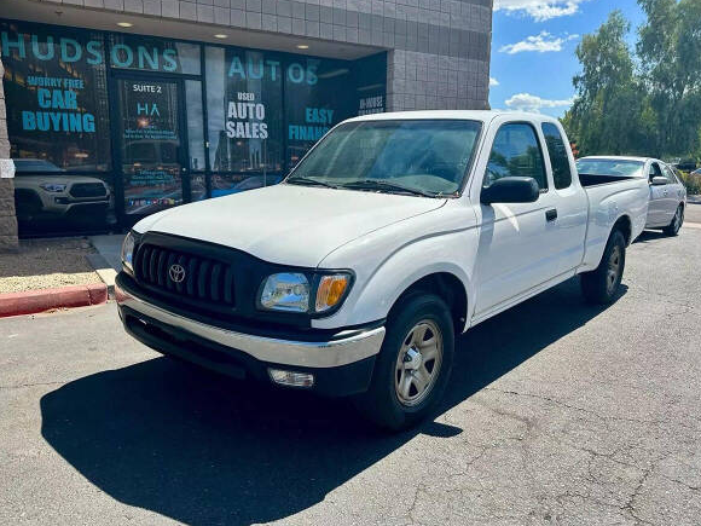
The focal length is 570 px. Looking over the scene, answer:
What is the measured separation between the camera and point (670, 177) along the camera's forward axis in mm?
11571

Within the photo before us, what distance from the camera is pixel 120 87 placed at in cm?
985

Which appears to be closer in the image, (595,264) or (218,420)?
(218,420)

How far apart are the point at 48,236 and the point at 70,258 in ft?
6.91

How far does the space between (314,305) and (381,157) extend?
1789 mm

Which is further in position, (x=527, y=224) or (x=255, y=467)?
(x=527, y=224)

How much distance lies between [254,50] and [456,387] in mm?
8923

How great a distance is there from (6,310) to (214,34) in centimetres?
603

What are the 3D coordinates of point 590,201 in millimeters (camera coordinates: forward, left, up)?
(5359, -2270, 584)

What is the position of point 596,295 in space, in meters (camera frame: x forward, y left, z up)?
(6.15, -2.66, -0.35)

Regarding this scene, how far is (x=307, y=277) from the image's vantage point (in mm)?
2851

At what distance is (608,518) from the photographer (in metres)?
2.65

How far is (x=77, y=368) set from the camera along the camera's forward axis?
4374 mm

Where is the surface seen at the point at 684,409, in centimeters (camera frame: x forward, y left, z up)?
(379, -223, -97)

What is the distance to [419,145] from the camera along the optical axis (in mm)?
4167

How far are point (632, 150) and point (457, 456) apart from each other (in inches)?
1168

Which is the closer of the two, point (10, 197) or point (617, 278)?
point (617, 278)

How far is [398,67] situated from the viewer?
1104cm

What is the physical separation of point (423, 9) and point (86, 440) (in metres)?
10.4

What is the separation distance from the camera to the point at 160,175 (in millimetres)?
10485

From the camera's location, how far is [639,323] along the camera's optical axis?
224 inches

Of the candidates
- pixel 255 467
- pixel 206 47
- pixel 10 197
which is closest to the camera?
pixel 255 467

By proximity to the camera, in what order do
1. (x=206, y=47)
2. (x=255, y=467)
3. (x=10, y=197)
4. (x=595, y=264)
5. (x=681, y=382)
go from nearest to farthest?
(x=255, y=467), (x=681, y=382), (x=595, y=264), (x=10, y=197), (x=206, y=47)
